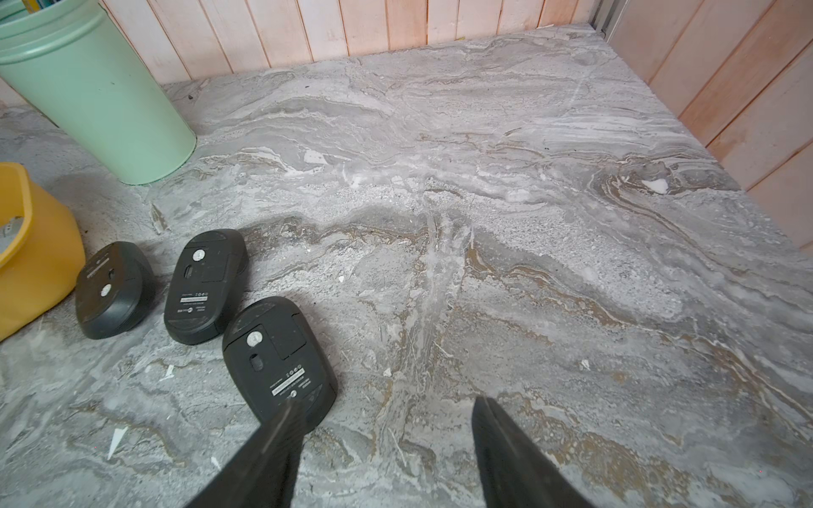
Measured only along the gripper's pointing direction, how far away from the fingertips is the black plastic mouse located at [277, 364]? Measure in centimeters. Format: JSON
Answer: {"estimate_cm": 8.2}
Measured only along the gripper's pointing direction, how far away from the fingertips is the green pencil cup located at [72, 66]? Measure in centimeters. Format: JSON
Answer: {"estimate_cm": 23.7}
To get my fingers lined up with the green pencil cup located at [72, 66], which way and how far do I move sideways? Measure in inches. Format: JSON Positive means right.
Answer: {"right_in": -11.6}
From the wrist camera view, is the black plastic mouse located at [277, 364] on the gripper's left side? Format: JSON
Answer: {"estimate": true}
